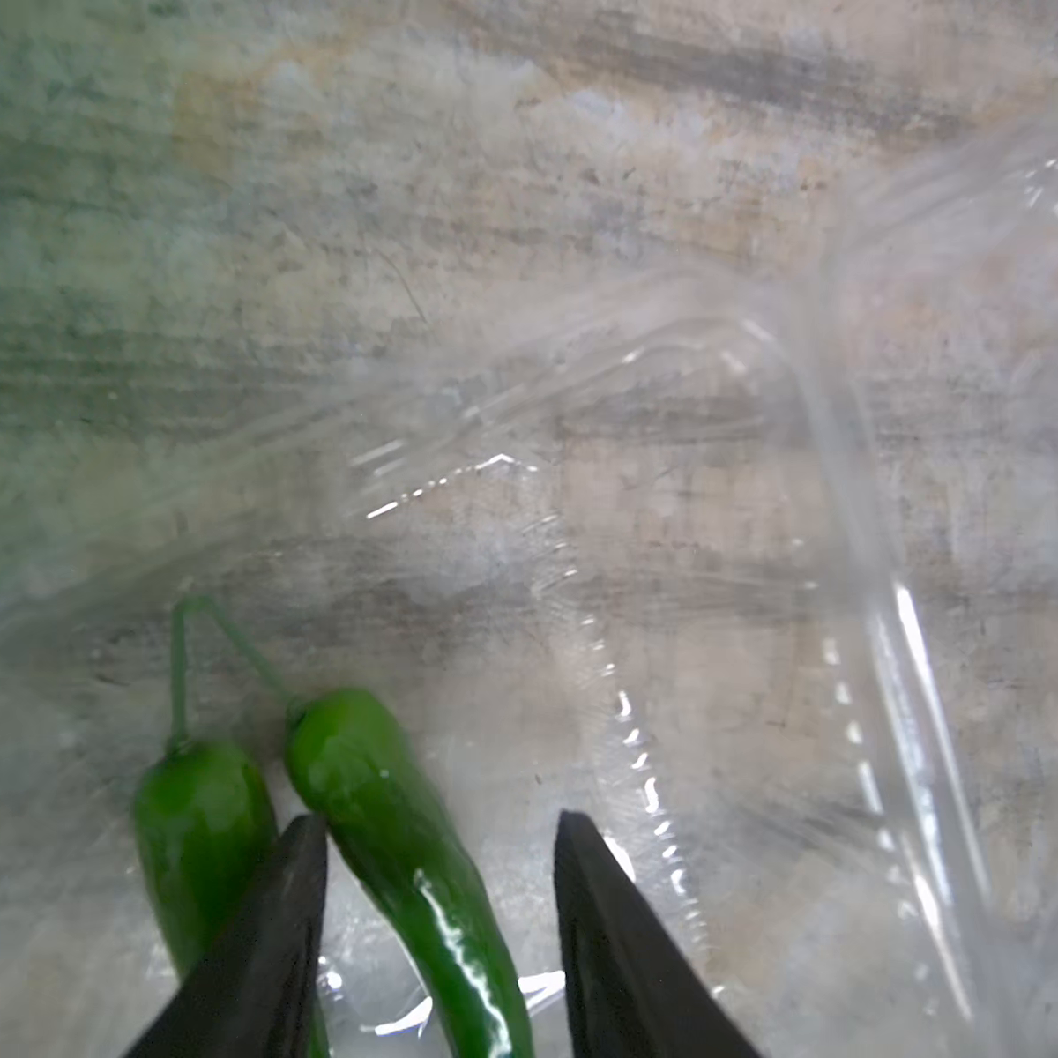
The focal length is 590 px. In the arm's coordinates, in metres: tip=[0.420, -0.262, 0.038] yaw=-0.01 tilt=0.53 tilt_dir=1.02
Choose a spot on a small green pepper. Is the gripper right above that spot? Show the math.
Small green pepper: pixel (355, 773)
Going straight down, the gripper lands at: (441, 844)
Offset right in the picture ≈ -0.013 m
Offset up in the picture ≈ 0.011 m
Picture right, in the arm's axes = (cos(yaw), sin(yaw)) = (cos(-0.01), sin(-0.01)) = (1.000, -0.010)
Picture up, in the arm's axes = (-sin(yaw), cos(yaw)) = (0.010, 1.000)
Move = offset right × picture right + offset up × picture up = -0.013 × (1.000, -0.010) + 0.011 × (0.010, 1.000) = (-0.013, 0.011) m
Target = tip + move = (0.420, -0.262) + (-0.013, 0.011) = (0.407, -0.251) m
Distance to move = √((-0.013)² + 0.011²) = 0.017 m
Lined up (within 0.02 m)? 0.017 < 0.02, so yes
